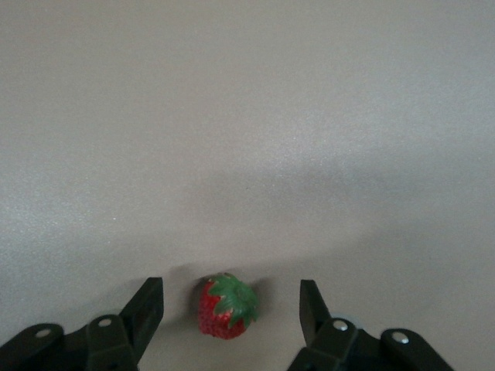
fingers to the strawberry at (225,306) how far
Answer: 18 mm
